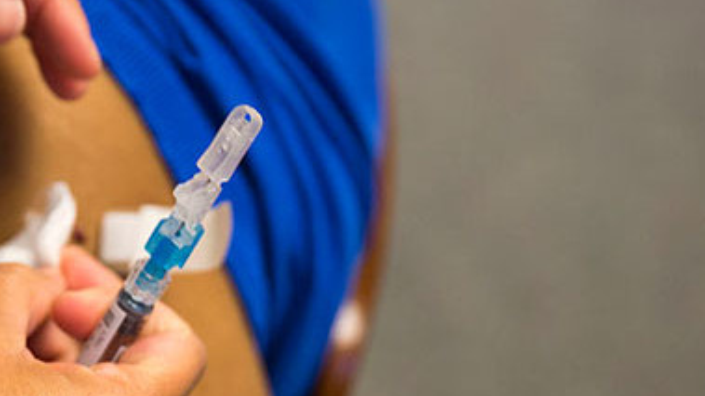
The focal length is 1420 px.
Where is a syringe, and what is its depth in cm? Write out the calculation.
Location: (172, 238)
Edges: (88, 365), (253, 108)
Apparent span = sqrt((253 - 88)**2 + (365 - 108)**2) = 305 px
Actual span ~ 10.0 cm
Depth = focal length * actual span / apparent span = 1420 * 10.0 / 305 = 46.6 cm
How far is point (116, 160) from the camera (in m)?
0.57
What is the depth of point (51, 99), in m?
0.56
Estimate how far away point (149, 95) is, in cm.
57.7
